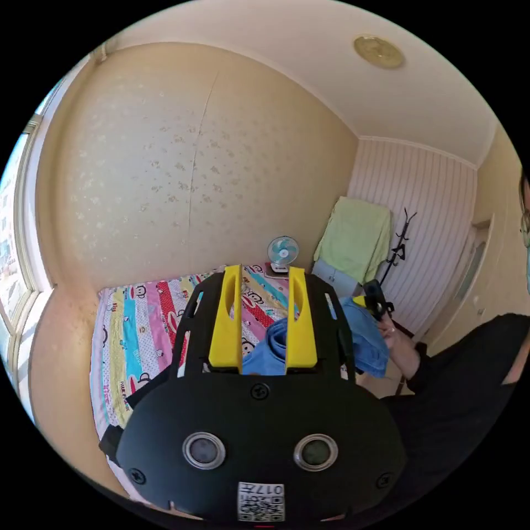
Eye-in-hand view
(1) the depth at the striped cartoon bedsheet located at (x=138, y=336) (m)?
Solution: The depth is 0.750 m.
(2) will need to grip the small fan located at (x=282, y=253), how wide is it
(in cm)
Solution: I'd say 33.3 cm.
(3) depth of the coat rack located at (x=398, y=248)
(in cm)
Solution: Roughly 185.1 cm.
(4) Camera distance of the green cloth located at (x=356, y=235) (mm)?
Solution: Looks like 2122 mm.
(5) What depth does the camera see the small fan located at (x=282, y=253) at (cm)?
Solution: Around 174.8 cm.
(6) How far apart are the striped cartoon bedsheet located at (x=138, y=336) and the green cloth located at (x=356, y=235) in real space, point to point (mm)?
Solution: They're about 2777 mm apart.
